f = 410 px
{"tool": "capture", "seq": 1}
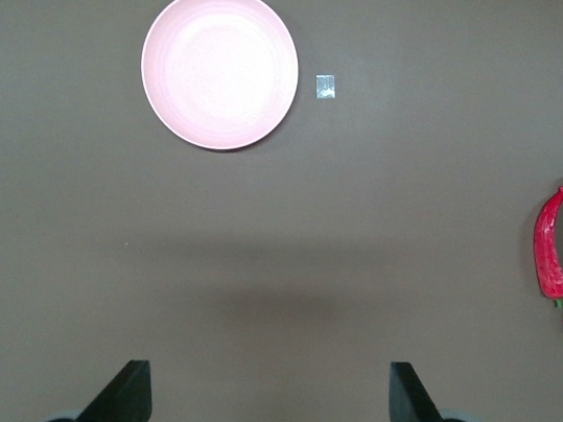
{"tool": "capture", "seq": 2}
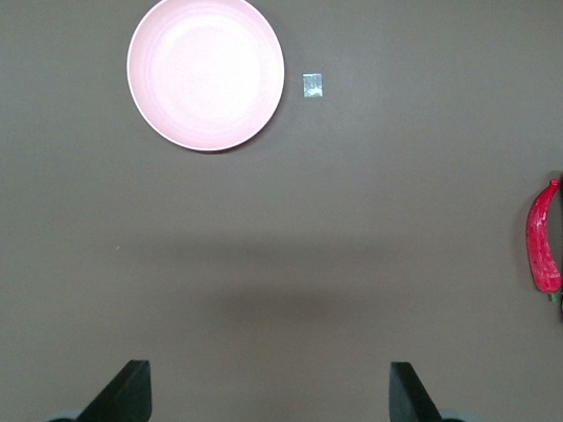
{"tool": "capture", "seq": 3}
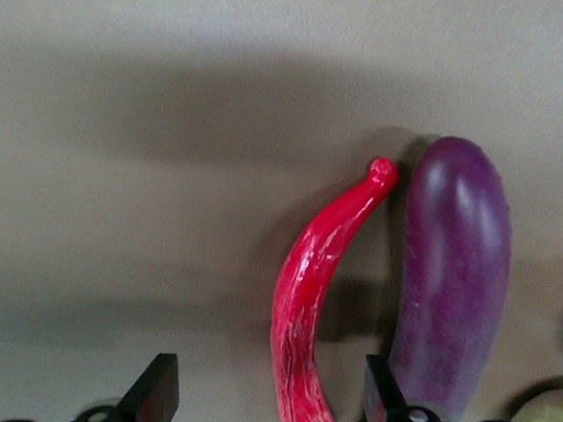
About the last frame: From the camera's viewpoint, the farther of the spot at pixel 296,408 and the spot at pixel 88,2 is the spot at pixel 296,408.
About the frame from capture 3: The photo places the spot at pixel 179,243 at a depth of 16.3cm.
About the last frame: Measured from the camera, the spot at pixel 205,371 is 19.2cm away.
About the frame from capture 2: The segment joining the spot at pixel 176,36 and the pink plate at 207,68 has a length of 5.4cm.
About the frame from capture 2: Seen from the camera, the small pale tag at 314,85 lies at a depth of 53.9cm.
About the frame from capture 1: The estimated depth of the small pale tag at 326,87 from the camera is 54.0cm.
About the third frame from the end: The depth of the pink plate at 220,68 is 53.5cm.
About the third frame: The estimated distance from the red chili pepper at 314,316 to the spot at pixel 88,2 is 13.5cm.
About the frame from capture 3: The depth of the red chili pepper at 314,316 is 16.4cm.
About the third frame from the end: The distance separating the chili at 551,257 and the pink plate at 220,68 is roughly 52.2cm.
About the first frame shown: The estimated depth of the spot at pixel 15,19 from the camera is 53.8cm.
